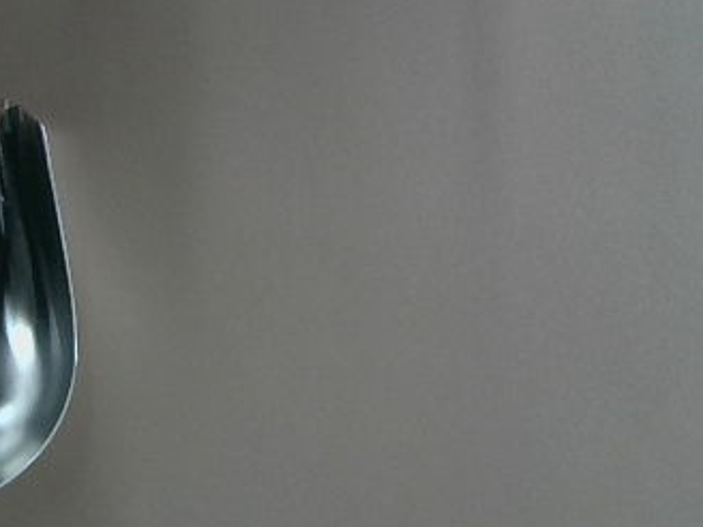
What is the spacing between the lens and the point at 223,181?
1.250 ft

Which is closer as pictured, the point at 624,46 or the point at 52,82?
the point at 52,82

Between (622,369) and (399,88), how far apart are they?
14.0 cm

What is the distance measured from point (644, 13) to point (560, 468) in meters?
0.18

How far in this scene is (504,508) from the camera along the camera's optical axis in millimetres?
403

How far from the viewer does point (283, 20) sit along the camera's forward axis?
1.244 ft

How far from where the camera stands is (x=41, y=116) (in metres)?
0.37

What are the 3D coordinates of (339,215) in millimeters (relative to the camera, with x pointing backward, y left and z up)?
(-387, 5, 19)

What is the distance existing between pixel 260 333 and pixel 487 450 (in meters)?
0.10

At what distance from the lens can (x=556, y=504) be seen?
15.94 inches

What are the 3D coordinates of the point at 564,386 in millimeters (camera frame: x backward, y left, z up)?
(-402, -83, -47)

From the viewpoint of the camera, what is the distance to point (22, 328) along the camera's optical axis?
0.35 metres

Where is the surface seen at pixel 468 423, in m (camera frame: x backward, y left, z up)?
(-0.399, -0.045, -0.062)

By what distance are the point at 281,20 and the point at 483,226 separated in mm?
113

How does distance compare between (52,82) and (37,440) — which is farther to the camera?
(52,82)

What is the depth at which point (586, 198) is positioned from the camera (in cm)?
39.8

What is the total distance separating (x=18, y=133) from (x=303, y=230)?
0.11 m

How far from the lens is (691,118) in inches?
15.79

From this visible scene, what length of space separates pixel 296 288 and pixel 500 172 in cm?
9.2

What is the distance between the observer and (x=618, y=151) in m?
0.40

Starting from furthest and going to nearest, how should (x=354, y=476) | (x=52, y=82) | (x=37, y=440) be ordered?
(x=354, y=476)
(x=52, y=82)
(x=37, y=440)

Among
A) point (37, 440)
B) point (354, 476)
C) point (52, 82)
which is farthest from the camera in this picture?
point (354, 476)

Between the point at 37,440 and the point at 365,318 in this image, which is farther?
the point at 365,318
